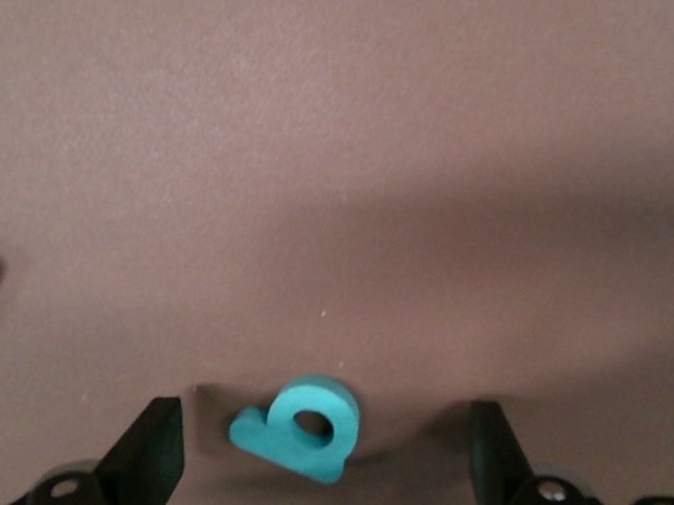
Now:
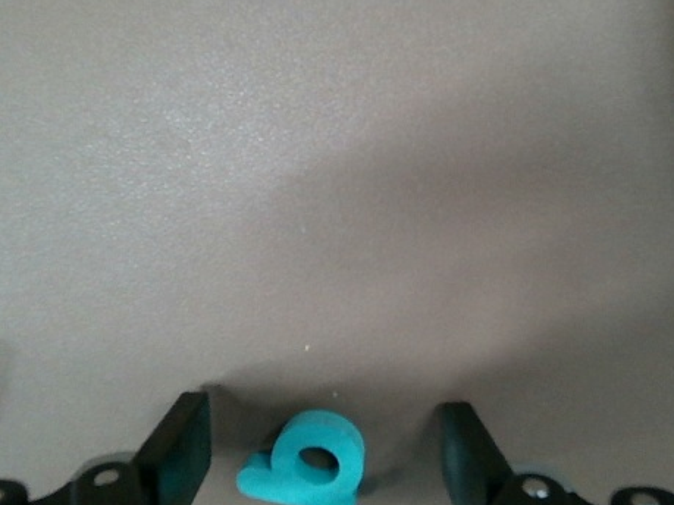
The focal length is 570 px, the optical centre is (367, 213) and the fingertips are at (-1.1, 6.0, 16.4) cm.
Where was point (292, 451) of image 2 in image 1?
[290, 411]
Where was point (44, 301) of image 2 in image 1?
[71, 218]
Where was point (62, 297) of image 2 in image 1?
[90, 217]
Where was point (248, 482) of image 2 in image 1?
[241, 433]
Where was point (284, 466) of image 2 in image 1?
[279, 424]
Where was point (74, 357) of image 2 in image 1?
[88, 278]
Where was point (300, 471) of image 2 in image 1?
[293, 432]
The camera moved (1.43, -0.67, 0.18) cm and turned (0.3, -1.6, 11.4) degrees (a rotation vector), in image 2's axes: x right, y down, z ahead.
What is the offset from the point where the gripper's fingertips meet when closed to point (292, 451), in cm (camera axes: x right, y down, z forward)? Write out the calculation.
Match in image 1: (290, 411)
Lens distortion: small
Without the rotation = (290, 411) rotated by (-0.3, 1.6, -11.4) degrees = (347, 424)
Shift in x = 347 - 292 = 55 px
Pixels from centre = 347 - 367 = -20 px
Depth = (focal length * move right - pixels from centre * move ahead) / shift = (570 * 1.43 - (-20) * 0.18) / 55 = (815.1 - (-3.6)) / 55 = 818.7 / 55 = 14.9 cm
Right of the camera = (x - centre x) * depth / focal length = (292 - 367) * 14.9 / 570 = -2.0 cm
Down from the camera = (y - centre y) * depth / focal length = (451 - 213) * 14.9 / 570 = 6.2 cm
Offset = (right, down, depth) - fingertips = (-2.0, 6.2, 14.9) - (-1.1, 6.0, 16.4) = (-0.9, 0.2, -1.5) cm
Would closing now pinch that exact spot? yes
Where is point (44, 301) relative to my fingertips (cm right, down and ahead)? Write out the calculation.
Match in image 1: (71, 218)
Lens distortion: small
Without the rotation = (71, 218) rotated by (-0.3, 1.6, -11.4) degrees = (98, 277)
Shift in x = 98 - 44 = 54 px
Pixels from centre = 98 - 367 = -269 px
Depth = (focal length * move right - pixels from centre * move ahead) / shift = (570 * 1.43 - (-269) * 0.18) / 54 = (815.1 - (-48.42)) / 54 = 863.52 / 54 = 16.0 cm
Right of the camera = (x - centre x) * depth / focal length = (44 - 367) * 16.0 / 570 = -9.1 cm
Down from the camera = (y - centre y) * depth / focal length = (301 - 213) * 16.0 / 570 = 2.5 cm
Offset = (right, down, depth) - fingertips = (-9.1, 2.5, 16.0) - (-1.1, 6.0, 16.4) = (-8.0, -3.5, -0.4) cm
Would closing now pinch that exact spot? no
